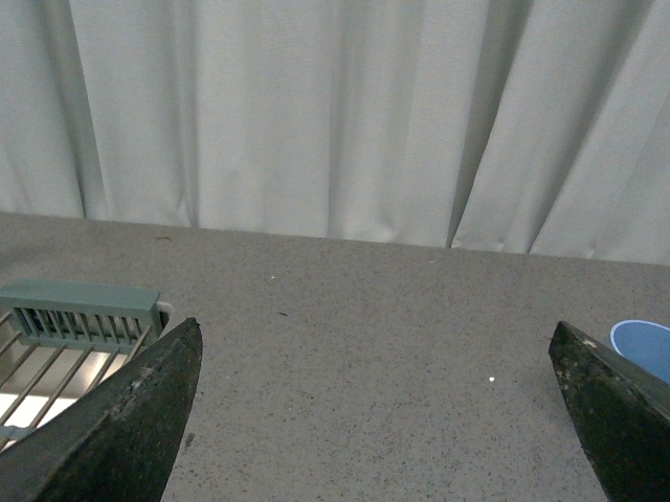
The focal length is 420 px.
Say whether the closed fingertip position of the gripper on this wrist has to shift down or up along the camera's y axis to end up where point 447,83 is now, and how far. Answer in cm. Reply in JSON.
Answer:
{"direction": "up", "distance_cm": 23.4}

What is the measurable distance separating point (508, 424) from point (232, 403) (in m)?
0.26

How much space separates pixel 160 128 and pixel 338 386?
1.445 feet

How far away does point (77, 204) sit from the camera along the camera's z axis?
0.67 metres

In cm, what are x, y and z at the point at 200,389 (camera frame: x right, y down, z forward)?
(-13.1, 13.0, 40.9)

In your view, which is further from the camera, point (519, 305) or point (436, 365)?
point (519, 305)

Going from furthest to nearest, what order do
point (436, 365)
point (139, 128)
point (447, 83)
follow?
point (139, 128)
point (447, 83)
point (436, 365)

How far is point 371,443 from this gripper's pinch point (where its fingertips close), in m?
0.31

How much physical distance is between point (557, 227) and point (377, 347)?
35.6 centimetres

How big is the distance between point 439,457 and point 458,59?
440mm

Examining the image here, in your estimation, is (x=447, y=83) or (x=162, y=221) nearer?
(x=447, y=83)

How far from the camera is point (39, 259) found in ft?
1.88

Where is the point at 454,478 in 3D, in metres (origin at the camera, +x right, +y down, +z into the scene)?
(0.102, 0.187, 0.351)

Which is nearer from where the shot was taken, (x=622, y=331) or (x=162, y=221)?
(x=622, y=331)

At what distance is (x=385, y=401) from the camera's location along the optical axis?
0.41m

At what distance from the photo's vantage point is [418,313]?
1.712 ft

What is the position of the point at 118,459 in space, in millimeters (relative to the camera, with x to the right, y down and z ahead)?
(-35, 33, 67)

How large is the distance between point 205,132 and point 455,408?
0.47m

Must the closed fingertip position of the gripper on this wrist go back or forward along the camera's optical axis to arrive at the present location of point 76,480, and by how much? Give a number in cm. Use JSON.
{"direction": "back", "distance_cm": 4.4}

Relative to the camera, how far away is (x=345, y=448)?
367 mm

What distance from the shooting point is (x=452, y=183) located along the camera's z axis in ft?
1.93

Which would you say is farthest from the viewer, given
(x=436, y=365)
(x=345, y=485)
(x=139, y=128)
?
(x=139, y=128)

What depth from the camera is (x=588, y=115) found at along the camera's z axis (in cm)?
54.5

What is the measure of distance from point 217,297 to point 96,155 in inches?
12.38

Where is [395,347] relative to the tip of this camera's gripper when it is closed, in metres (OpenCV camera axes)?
(0.058, 0.084, 0.369)

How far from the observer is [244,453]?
35.6 centimetres

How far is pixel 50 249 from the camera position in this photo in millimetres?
594
